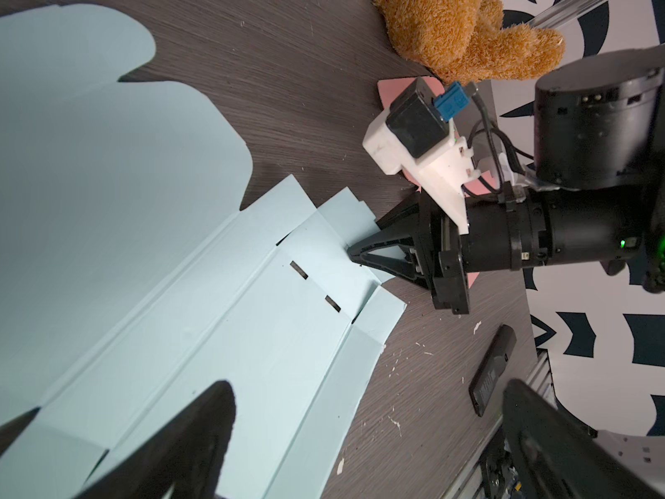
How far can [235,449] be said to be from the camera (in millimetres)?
210

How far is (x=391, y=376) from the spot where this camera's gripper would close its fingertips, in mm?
241

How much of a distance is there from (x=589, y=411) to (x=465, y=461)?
1.557 ft

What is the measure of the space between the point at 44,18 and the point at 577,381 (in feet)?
3.15

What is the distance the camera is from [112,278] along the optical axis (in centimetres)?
18.0

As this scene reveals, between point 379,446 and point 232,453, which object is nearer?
point 232,453

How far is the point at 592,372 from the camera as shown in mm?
586

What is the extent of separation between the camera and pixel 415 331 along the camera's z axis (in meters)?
0.35

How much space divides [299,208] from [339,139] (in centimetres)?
9.6

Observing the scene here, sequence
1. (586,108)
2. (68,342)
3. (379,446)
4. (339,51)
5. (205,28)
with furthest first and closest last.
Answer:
(339,51)
(379,446)
(205,28)
(68,342)
(586,108)

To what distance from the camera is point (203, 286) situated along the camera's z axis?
208 mm

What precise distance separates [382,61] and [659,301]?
684 mm

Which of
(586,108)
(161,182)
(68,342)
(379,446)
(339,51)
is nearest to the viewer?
(586,108)

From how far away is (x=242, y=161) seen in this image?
0.768ft

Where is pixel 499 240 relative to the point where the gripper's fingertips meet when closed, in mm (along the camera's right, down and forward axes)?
(110, -54, 92)

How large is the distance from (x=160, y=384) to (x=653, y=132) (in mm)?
307

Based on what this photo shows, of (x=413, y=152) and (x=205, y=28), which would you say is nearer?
(x=413, y=152)

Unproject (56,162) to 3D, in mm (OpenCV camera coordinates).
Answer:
(-150, -45, 171)

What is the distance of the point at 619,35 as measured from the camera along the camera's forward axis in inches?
19.35

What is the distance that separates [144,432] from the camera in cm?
18.2

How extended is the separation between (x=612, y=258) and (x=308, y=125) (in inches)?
10.61

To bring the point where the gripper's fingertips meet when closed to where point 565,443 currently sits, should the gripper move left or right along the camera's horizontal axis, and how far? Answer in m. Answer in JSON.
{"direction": "right", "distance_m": 0.045}

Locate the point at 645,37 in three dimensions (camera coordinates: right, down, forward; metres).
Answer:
(0.620, -0.393, 0.463)

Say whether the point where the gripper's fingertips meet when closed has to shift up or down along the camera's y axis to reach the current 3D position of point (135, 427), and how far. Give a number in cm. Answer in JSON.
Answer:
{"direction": "down", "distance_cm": 4.8}

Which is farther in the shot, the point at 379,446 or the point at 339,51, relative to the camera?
the point at 339,51

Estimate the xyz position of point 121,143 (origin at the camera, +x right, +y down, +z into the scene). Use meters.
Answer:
(-0.130, -0.063, 0.189)

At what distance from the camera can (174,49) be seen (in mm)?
212
